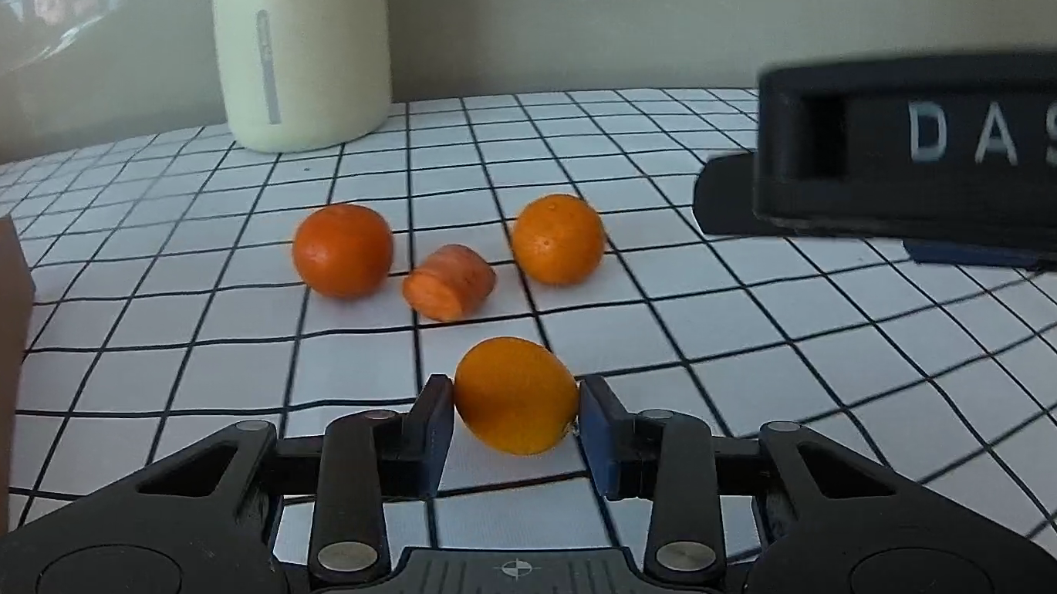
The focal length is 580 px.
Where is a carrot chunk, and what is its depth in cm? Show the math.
Location: (449, 282)
Edge pixels: (421, 316), (478, 255)
Size in pixels = sqrt((478 - 421)**2 + (316 - 255)**2) = 83 px
Real size ~ 3.1 cm
Depth = focal length * real size / size in pixels = 580 * 3.1 / 83 = 21.7 cm
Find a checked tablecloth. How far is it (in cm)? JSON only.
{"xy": [750, 336], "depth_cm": 21.0}
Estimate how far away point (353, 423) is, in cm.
9.6
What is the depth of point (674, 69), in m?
0.544
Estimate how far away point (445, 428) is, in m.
0.124
